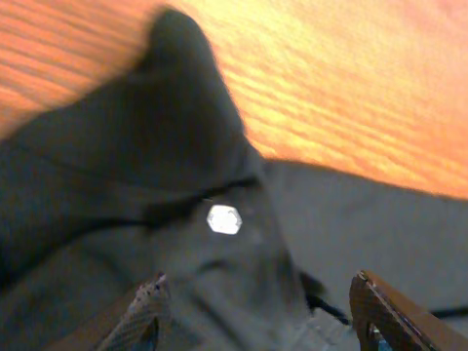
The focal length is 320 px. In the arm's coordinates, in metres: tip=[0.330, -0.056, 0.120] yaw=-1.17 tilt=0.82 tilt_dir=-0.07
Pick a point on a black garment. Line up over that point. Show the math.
Black garment: pixel (96, 189)
Going straight down, the gripper lands at: (174, 270)
Error right in the image ≈ -0.052 m
Error up in the image ≈ 0.048 m
Image right, in the arm's axes = (cos(yaw), sin(yaw)) = (cos(-1.17), sin(-1.17)) = (0.390, -0.921)
Image up, in the arm's axes = (-sin(yaw), cos(yaw)) = (0.921, 0.390)
Move = error right · image right + error up · image up = -0.052 · (0.390, -0.921) + 0.048 · (0.921, 0.390) = (0.024, 0.067) m
Target = tip + move = (0.330, -0.056) + (0.024, 0.067) = (0.354, 0.011) m
Distance to move = √(0.024² + 0.067²) = 0.071 m
Already lined up (within 0.02 m)? 0.071 ≥ 0.02, so no
